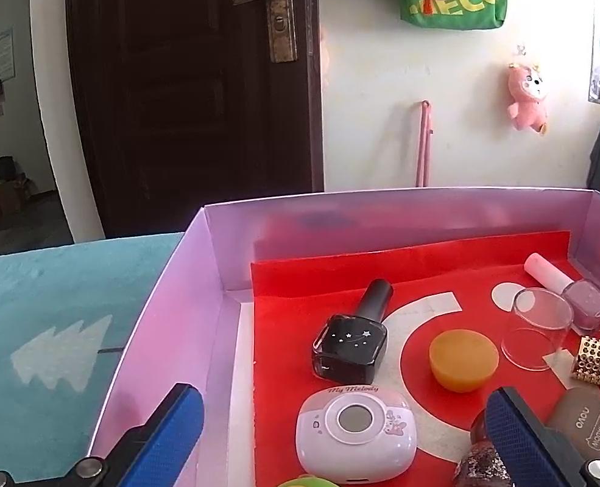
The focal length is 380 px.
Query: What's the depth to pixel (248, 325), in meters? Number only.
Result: 0.232
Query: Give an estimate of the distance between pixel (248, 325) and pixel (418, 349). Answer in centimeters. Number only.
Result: 10.5
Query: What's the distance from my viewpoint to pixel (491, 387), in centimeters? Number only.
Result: 16.7
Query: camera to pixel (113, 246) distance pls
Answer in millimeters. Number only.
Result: 360
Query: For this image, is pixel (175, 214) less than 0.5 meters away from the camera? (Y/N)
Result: N
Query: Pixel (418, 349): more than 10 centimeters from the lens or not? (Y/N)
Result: Y
